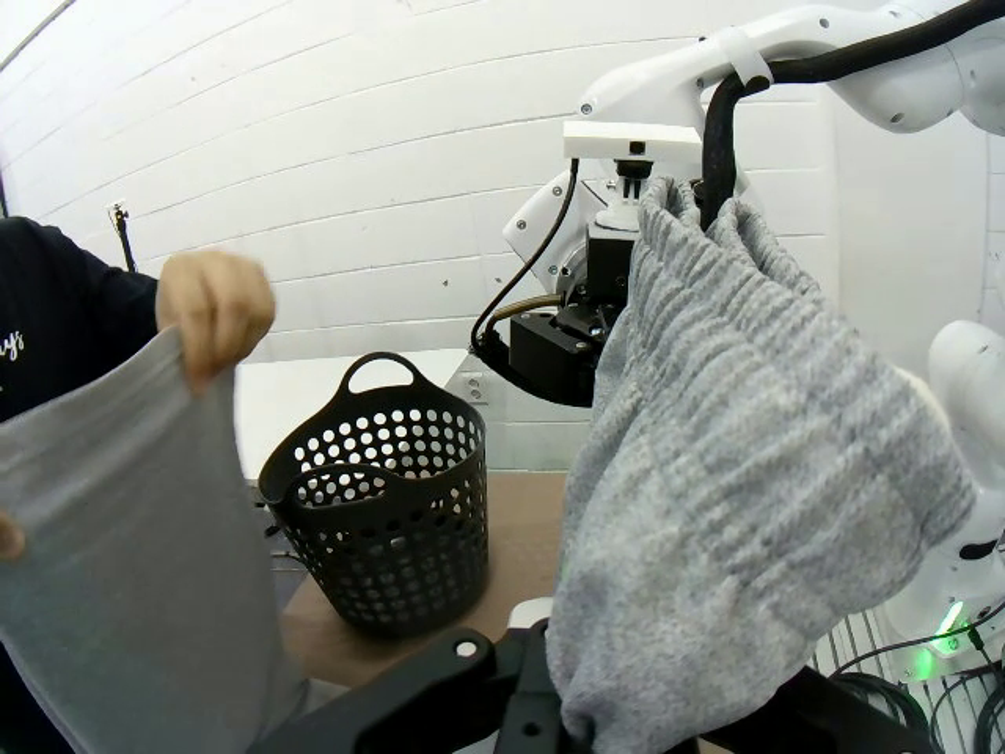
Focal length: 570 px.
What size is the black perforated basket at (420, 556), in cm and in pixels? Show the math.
Actual size ≈ 28.0 cm
Edges: (307, 420), (485, 584)
Apparent size = sqrt((485 - 307)^2 + (584 - 420)^2) = 242 px
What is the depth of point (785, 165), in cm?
143.8
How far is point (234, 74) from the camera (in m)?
1.647
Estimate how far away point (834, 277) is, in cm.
152.2
